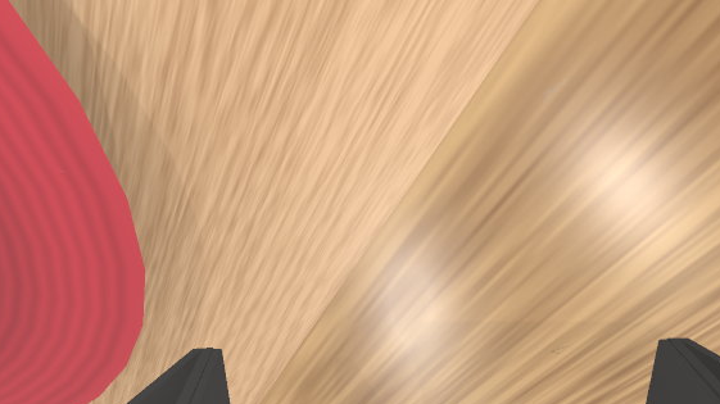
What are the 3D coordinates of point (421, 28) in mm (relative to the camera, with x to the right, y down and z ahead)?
(11, -30, 91)

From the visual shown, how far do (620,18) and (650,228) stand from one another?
5.9 cm

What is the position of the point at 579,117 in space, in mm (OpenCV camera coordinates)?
(44, -17, 106)

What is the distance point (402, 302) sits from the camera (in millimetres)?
149

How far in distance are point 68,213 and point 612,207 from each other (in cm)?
11.7

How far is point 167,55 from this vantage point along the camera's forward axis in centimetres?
9.4

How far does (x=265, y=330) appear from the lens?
0.156 m

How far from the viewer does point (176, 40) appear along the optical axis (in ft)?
0.302

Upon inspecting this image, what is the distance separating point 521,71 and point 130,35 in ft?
0.229

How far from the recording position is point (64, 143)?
3.53 inches

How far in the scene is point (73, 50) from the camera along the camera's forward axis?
93 millimetres

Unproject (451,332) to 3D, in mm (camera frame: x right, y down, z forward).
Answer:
(27, 39, 160)

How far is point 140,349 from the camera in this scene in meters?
0.163

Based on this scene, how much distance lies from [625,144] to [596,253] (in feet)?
0.115

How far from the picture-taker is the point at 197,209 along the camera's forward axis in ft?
0.397

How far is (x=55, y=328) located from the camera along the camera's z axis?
0.434ft

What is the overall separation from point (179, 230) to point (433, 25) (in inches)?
2.96

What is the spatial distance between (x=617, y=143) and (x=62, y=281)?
0.407ft
